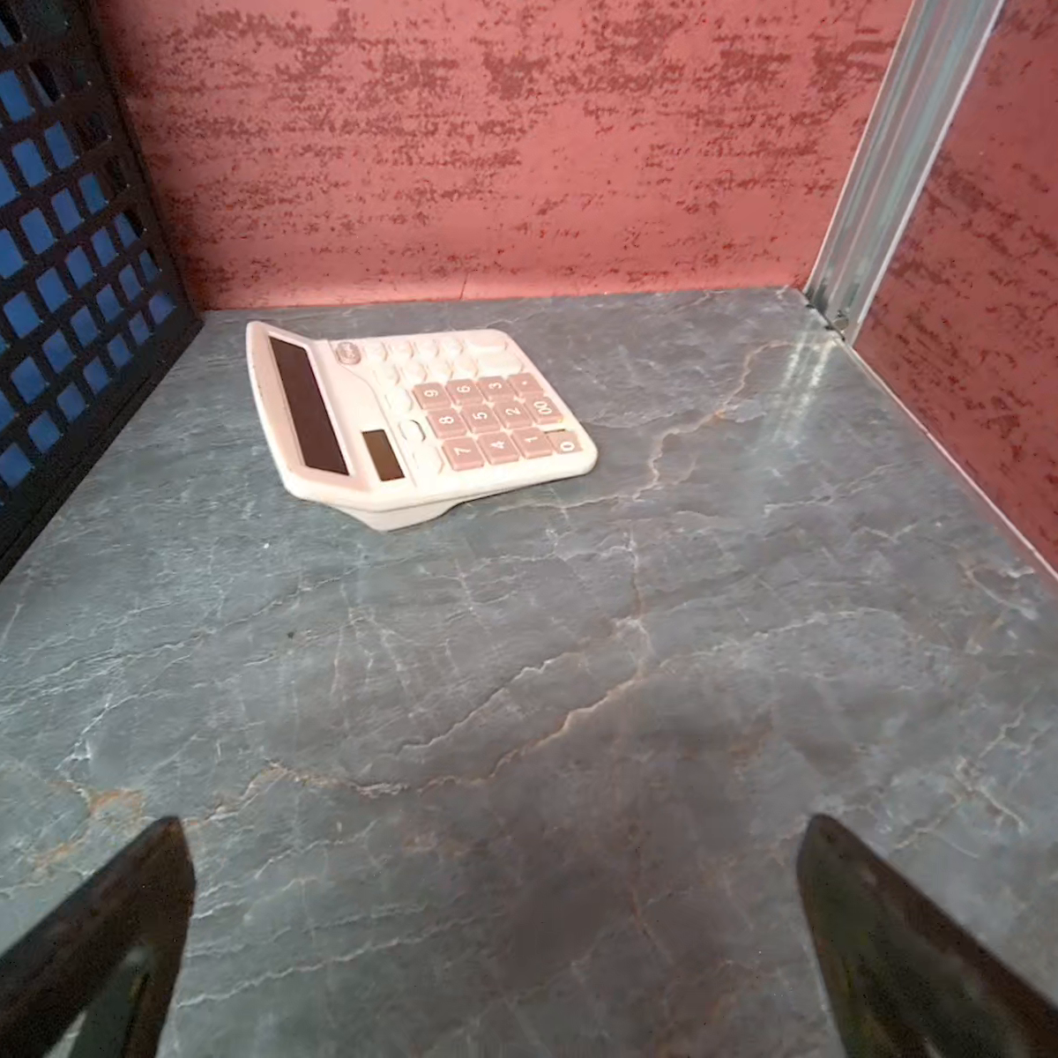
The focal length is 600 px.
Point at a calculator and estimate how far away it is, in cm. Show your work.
Pixel: (411, 424)
Opposite edges: (261, 424), (587, 435)
Size in pixels = √((587 - 261)² + (435 - 424)²) = 326 px
True size ≈ 14.9 cm
Depth = focal length × true size / size in pixels = 600 × 14.9 / 326 = 27.4 cm
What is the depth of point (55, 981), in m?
0.07
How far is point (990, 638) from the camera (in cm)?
22.9
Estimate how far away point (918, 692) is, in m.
0.21
